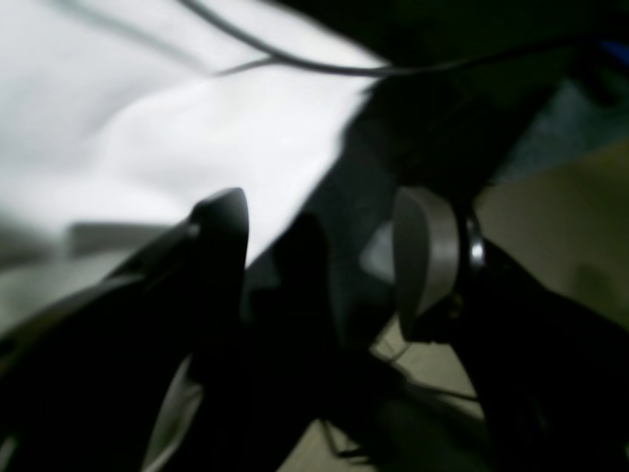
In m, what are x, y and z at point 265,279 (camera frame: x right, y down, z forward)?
(-0.024, 0.021, 0.175)

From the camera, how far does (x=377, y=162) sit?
0.659ft

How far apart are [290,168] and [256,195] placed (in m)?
0.02

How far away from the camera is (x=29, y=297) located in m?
0.15

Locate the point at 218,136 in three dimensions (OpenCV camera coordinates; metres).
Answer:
(-0.047, -0.049, 0.178)

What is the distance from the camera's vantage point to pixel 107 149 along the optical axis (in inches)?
6.43

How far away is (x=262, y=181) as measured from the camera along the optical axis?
7.09 inches

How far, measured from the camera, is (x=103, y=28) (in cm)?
17.0

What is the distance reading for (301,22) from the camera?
19.9 centimetres

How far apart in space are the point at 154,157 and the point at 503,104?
220 mm

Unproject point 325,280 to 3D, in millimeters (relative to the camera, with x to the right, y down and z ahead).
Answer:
(6, 23, 183)

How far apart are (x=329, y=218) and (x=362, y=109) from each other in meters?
0.07

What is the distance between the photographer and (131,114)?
16.8 cm

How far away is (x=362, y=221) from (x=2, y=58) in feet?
0.58

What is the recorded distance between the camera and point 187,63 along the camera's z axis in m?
0.18

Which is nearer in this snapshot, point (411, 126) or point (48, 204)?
point (48, 204)

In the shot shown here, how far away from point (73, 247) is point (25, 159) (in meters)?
0.04

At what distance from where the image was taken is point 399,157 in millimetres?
206

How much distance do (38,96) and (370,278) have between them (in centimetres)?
17.4
